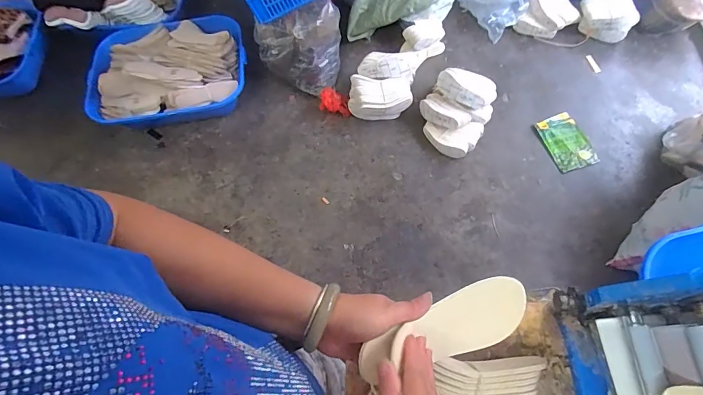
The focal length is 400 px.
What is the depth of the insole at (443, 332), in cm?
45.4
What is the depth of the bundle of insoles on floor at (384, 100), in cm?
166.6
